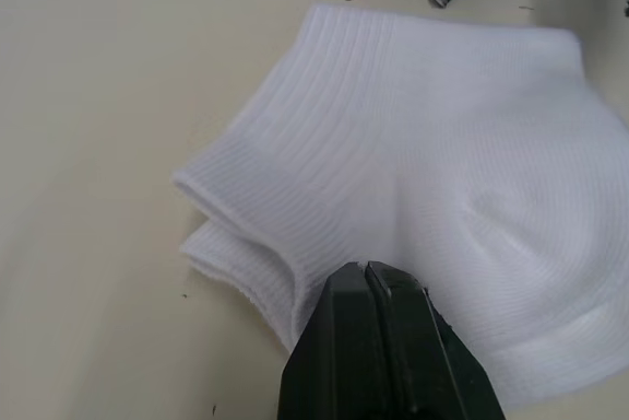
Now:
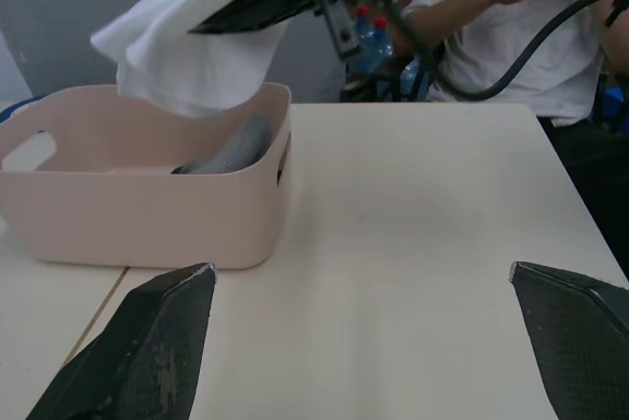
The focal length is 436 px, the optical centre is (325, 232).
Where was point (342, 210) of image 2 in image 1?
out of view
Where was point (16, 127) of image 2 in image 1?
out of view
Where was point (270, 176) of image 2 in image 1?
out of view
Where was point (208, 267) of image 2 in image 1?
on the gripper
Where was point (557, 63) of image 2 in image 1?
out of view
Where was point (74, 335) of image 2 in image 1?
out of view
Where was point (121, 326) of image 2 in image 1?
on the gripper
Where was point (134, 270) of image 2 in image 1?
out of view
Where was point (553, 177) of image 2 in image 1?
out of view
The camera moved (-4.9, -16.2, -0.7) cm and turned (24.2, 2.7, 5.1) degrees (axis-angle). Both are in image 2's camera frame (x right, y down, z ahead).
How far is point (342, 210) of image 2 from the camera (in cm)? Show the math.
Same point in image 1: out of view, so can't triangulate
Estimated depth ≈ 40.1 cm
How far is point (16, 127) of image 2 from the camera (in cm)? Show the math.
Same point in image 1: out of view, so can't triangulate
Estimated depth ≈ 36.4 cm
